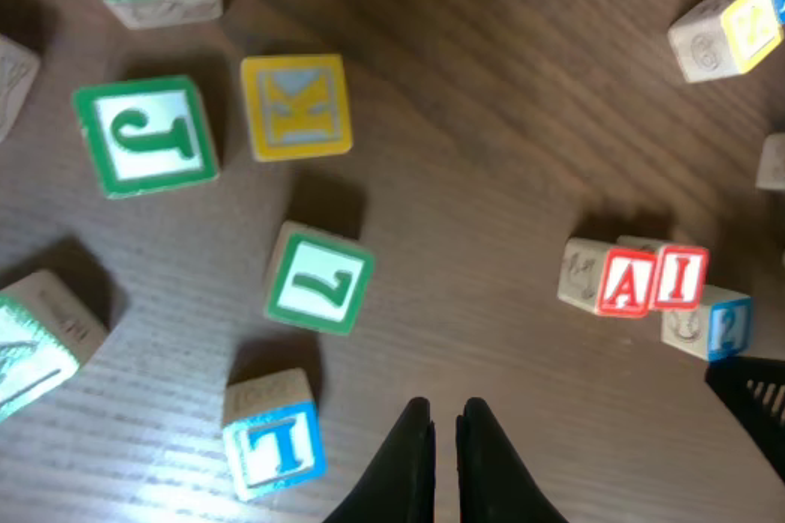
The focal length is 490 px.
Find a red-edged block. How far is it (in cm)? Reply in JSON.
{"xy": [629, 262], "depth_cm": 21.1}
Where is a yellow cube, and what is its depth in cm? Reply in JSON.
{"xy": [294, 84], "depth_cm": 14.8}
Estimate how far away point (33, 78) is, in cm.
14.8
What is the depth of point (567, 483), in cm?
26.1
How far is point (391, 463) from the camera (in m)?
0.070
